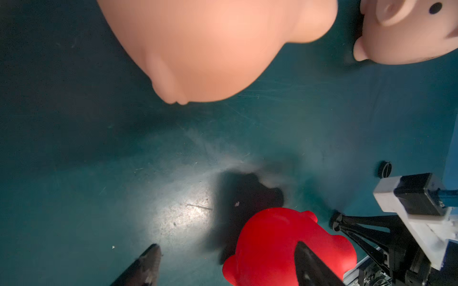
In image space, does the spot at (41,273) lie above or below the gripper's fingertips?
below
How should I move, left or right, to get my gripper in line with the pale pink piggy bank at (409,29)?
right
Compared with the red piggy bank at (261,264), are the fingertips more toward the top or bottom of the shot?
top
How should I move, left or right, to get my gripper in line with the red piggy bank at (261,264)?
right
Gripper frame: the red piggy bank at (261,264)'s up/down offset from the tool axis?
5.7 centimeters down
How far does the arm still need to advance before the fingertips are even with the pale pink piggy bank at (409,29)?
about 12.8 centimeters
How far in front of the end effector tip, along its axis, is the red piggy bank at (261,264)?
about 1.9 centimeters
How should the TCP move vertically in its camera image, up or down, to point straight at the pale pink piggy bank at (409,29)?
up
